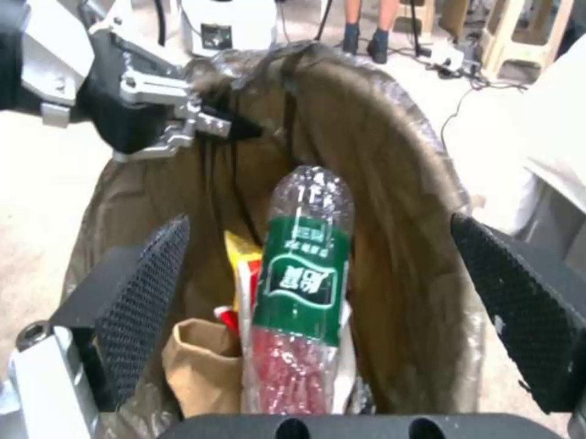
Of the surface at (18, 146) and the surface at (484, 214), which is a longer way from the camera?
The surface at (18, 146), by depth.
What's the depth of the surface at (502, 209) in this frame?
32in from the camera.
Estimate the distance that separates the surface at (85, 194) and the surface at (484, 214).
I get 48in.
